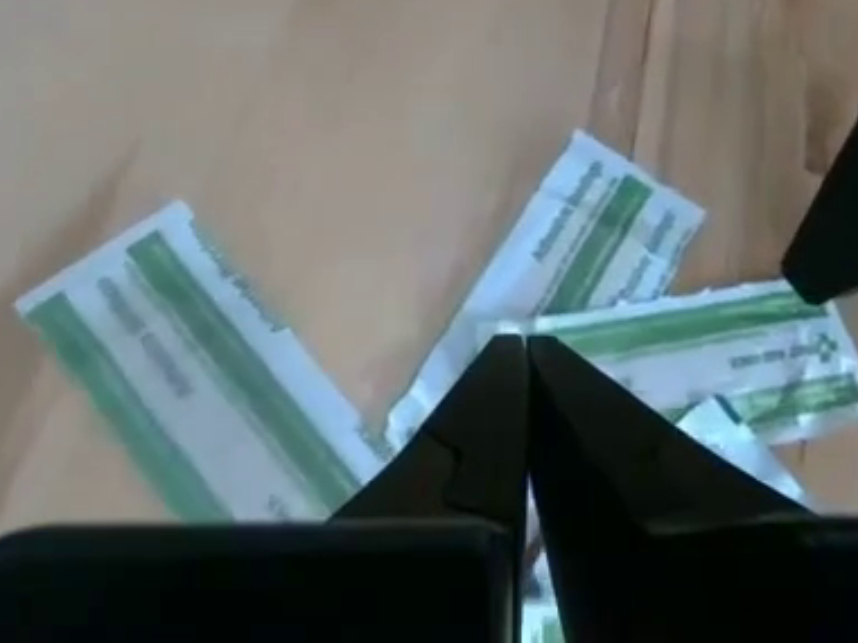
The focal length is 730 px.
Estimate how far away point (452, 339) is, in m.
0.141
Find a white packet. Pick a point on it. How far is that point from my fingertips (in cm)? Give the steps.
Where the fingertips would meet: at (532, 360), depth ≈ 10.9 cm
White packet: at (231, 416), depth ≈ 12.6 cm
Ahead = object depth - fingertip depth = 12.6 - 10.9 = 1.7 cm
Right of the fingertips ≈ -5.1 cm
Down from the fingertips ≈ 1.3 cm
Distance = √(ahead² + right² + down²) = √(1.7² + (-5.1)² + 1.3²) = 5.5 cm
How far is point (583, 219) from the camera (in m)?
0.158
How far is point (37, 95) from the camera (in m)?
0.149
